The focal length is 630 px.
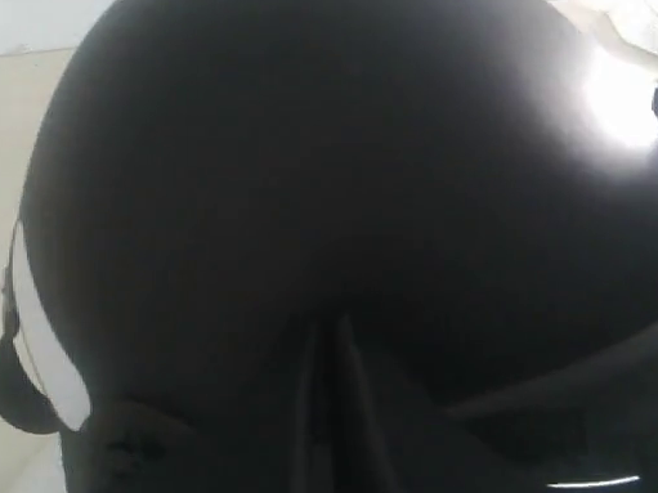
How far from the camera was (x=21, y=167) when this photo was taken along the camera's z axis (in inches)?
21.67

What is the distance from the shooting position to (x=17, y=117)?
0.579m

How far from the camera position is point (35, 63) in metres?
0.621

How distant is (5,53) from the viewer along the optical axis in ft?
1.927

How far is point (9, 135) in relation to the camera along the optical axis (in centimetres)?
56.5

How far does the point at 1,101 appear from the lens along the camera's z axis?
58.2cm

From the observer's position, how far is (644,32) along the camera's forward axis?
1.357 metres
